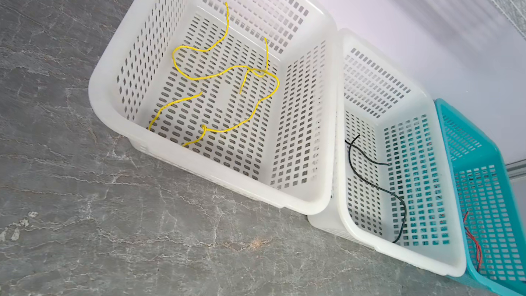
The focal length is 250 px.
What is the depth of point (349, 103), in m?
0.53
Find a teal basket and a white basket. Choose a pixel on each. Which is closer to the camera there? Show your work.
Teal basket: pixel (482, 182), depth ≈ 60.0 cm
White basket: pixel (271, 160), depth ≈ 38.3 cm
Compare the depths: 38.3 < 60.0
Answer: white basket
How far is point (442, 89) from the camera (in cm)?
54.6
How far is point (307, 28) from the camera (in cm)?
43.1
